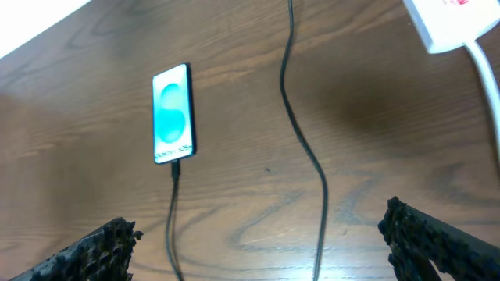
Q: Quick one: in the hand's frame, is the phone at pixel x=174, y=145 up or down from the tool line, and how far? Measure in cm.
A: down 9.6 cm
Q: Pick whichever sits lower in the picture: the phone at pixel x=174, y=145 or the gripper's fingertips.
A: the gripper's fingertips
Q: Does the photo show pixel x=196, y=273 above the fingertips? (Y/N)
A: N
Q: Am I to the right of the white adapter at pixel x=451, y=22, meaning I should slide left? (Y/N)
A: N
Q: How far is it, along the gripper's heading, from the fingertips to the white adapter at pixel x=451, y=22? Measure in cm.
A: 20.7 cm
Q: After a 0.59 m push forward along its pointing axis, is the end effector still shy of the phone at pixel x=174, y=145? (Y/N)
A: N
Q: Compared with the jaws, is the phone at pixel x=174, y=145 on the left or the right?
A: left
